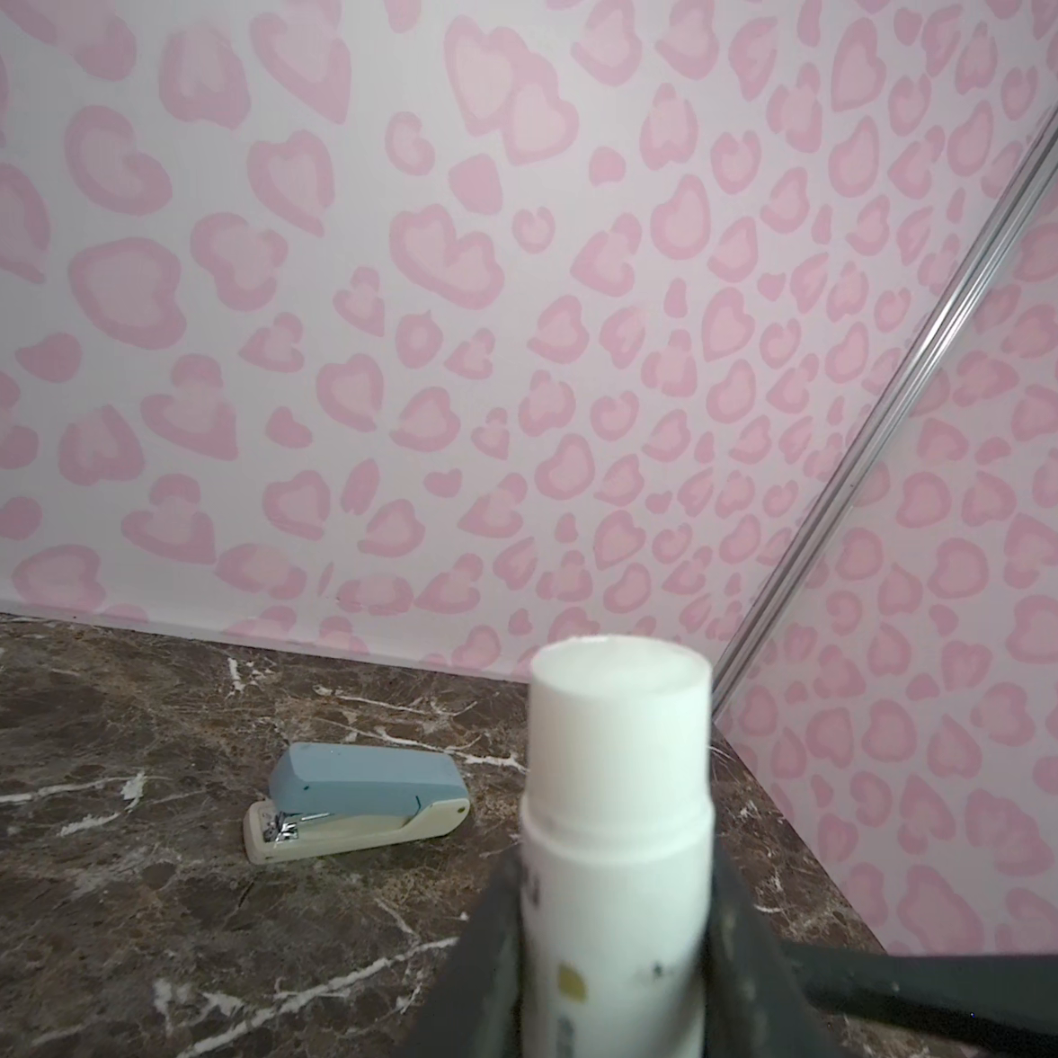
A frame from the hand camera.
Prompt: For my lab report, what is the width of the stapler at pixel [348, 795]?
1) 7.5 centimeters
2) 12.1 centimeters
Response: 1) 7.5 centimeters

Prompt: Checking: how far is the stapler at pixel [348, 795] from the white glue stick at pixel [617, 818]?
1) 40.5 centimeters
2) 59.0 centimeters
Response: 1) 40.5 centimeters

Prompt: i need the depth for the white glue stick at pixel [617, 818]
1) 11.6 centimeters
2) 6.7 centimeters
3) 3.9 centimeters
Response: 2) 6.7 centimeters

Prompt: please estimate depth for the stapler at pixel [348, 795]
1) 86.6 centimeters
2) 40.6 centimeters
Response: 2) 40.6 centimeters

